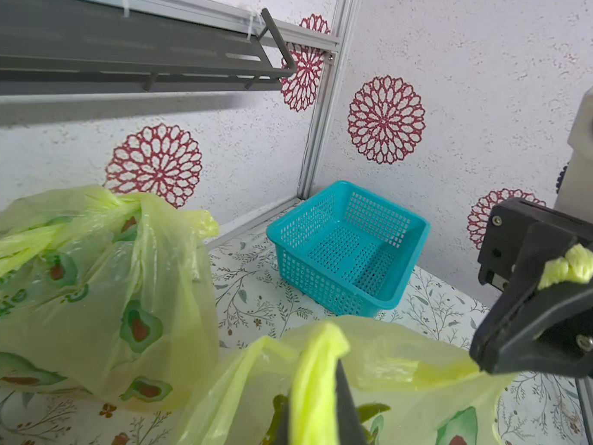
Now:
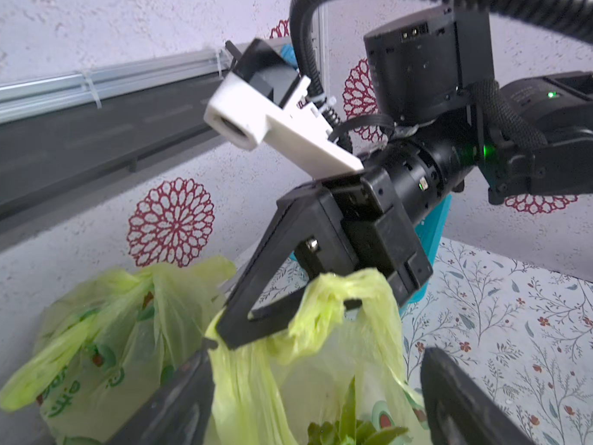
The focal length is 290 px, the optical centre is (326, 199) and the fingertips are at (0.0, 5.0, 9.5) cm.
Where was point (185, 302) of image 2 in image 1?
[171, 237]
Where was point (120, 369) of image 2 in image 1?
[84, 286]
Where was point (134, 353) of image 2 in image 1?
[103, 273]
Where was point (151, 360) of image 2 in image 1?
[120, 285]
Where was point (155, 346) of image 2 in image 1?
[130, 271]
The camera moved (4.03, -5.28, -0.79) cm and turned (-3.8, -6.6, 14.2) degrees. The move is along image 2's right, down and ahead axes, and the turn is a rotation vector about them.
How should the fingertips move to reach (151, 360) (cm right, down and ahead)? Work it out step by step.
In image 1: (120, 285)
Lens distortion: small, but non-square pixels can throw off triangulation
Estimated depth ≈ 25.8 cm
Right of the camera ≈ -15.5 cm
Down from the camera ≈ 13.4 cm
Offset = (right, down, depth) - fingertips = (-15.5, 13.4, 25.8) - (0.0, 5.0, 9.5) = (-15.5, 8.4, 16.3) cm
Between the fingers? no
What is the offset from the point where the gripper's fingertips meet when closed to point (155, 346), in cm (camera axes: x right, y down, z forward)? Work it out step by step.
In image 1: (130, 271)
Lens distortion: small, but non-square pixels can throw off triangulation
Estimated depth ≈ 25.9 cm
Right of the camera ≈ -15.2 cm
Down from the camera ≈ 12.3 cm
Offset = (right, down, depth) - fingertips = (-15.2, 12.3, 25.9) - (0.0, 5.0, 9.5) = (-15.2, 7.3, 16.4) cm
Between the fingers? no
